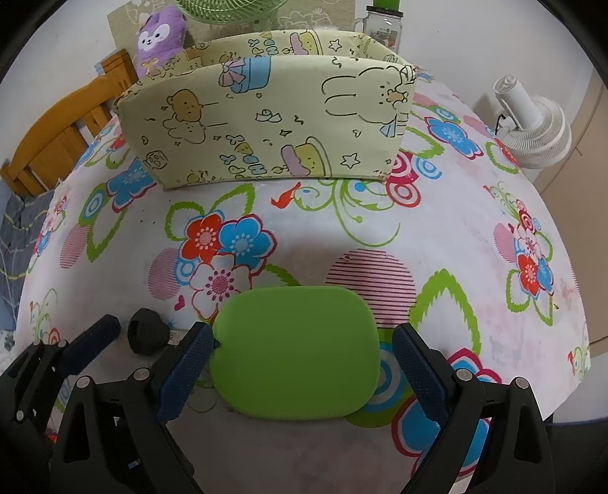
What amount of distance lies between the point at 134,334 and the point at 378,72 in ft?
0.693

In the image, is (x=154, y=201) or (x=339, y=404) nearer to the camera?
(x=339, y=404)

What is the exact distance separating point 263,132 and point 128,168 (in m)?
0.199

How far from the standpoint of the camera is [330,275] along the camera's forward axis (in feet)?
0.457

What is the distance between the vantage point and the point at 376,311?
12.9cm

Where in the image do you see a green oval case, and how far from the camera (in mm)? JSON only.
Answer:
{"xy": [295, 351], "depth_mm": 113}

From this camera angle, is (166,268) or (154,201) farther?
(154,201)

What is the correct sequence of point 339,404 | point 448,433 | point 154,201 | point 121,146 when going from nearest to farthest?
1. point 448,433
2. point 339,404
3. point 154,201
4. point 121,146

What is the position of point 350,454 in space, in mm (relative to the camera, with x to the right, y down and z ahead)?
(26, 105, 92)

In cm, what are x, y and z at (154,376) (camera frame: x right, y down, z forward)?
(-5.3, 4.2, 6.4)

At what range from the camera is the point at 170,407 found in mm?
62

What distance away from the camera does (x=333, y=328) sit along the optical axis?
11.8 cm

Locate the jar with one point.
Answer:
(381, 33)

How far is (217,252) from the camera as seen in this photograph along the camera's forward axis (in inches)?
5.85

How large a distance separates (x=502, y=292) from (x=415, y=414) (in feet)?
0.364

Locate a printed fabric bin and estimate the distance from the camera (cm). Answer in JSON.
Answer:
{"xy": [265, 129], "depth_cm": 12.7}

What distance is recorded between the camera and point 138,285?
139 mm

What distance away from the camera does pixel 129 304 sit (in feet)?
0.435

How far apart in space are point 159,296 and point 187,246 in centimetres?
4.1

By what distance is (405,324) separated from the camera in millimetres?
105
